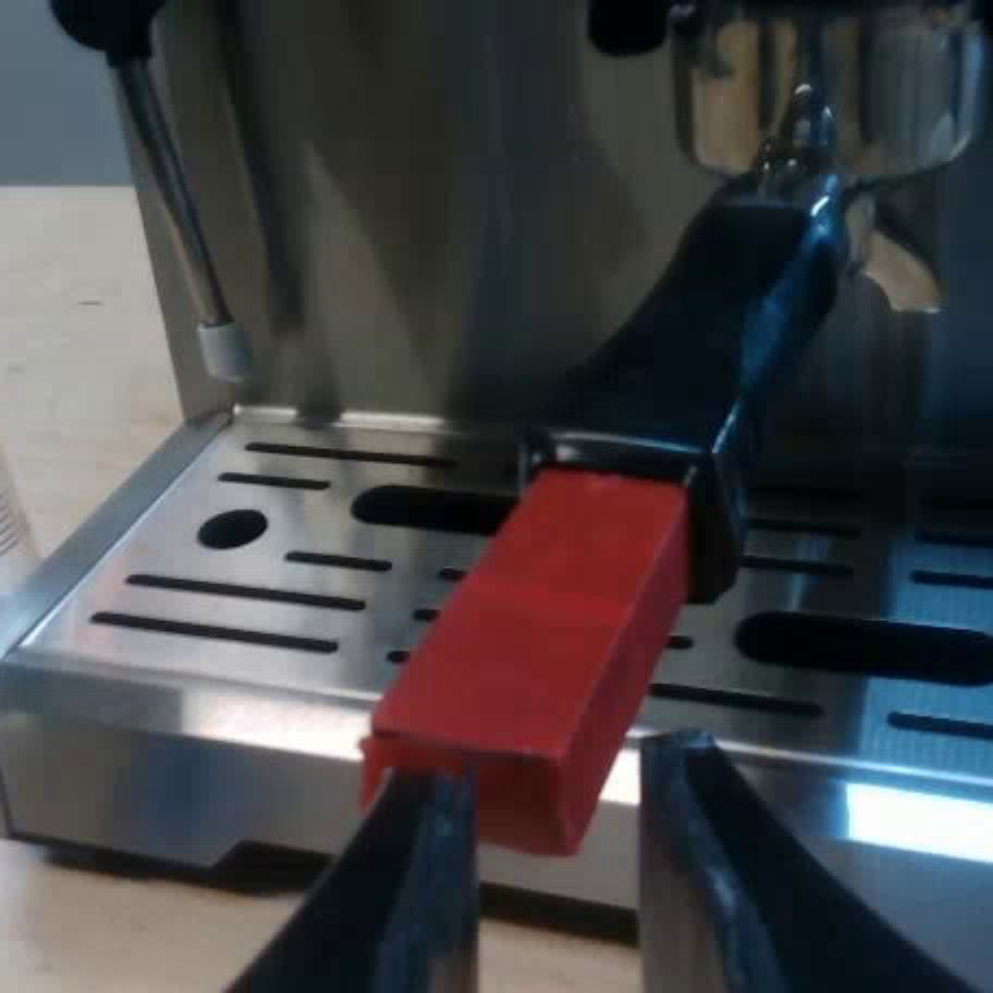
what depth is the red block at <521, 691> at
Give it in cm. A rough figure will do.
Maybe 13 cm.
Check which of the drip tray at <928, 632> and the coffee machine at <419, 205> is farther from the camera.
The coffee machine, by depth.
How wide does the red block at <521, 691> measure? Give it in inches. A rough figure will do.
roughly 1 in
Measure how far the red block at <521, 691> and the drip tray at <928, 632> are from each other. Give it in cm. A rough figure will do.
18 cm
